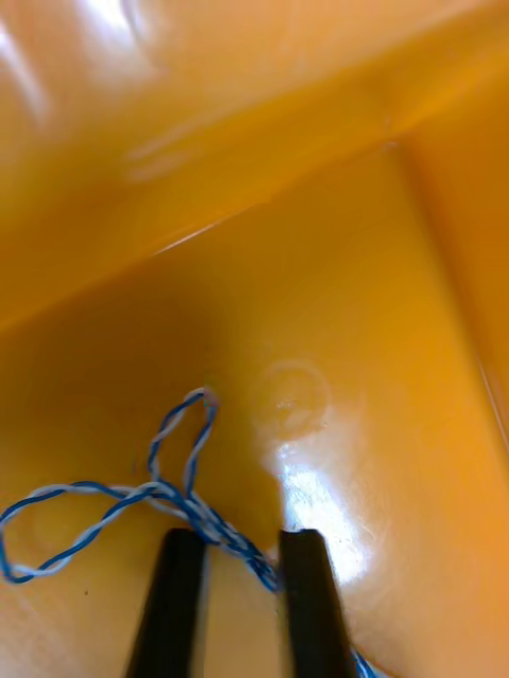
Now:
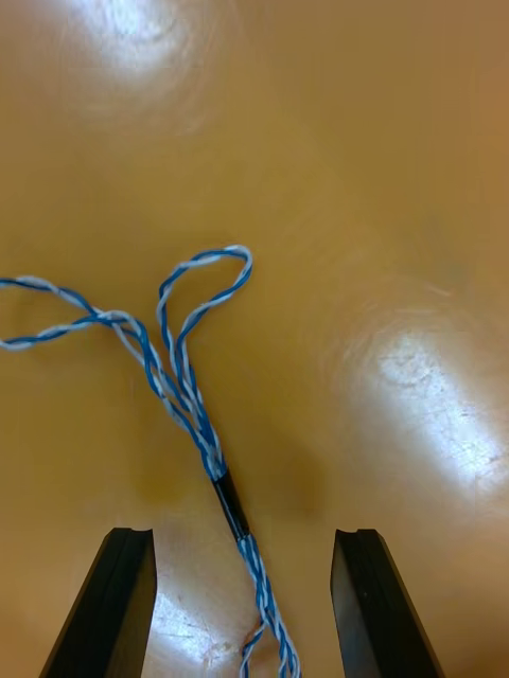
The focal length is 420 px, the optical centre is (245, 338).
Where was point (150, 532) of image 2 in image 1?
on the gripper
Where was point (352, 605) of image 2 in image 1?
on the gripper
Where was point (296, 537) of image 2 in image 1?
out of view
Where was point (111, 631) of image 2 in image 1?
on the gripper
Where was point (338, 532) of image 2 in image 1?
on the gripper
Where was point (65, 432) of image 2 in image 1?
out of view
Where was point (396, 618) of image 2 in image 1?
on the gripper
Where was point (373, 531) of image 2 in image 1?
on the gripper
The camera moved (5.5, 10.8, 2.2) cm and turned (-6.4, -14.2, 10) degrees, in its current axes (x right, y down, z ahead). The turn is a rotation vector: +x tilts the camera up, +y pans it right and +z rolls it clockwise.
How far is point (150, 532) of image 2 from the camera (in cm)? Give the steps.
In image 1: it moves with the camera, so can't triangulate
Estimated depth ≈ 9.4 cm
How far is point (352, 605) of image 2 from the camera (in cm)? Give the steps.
In image 1: it moves with the camera, so can't triangulate
Estimated depth ≈ 8.2 cm
